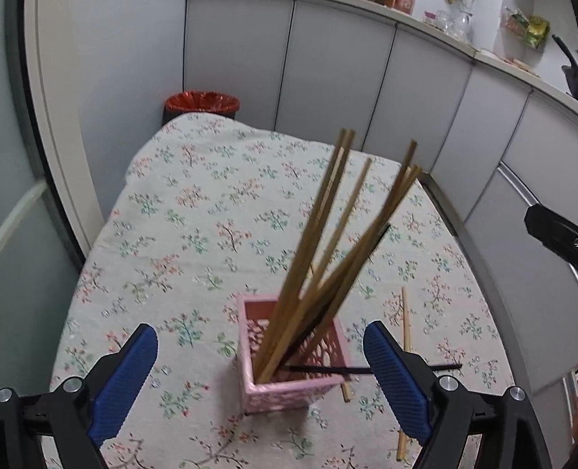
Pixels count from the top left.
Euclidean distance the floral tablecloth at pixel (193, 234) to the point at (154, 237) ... 0.056 meters
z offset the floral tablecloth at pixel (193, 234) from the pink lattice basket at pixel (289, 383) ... 0.211 meters
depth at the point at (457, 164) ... 1.048 meters
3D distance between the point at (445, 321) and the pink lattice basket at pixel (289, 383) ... 0.292 meters
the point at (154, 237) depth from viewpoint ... 0.352 meters
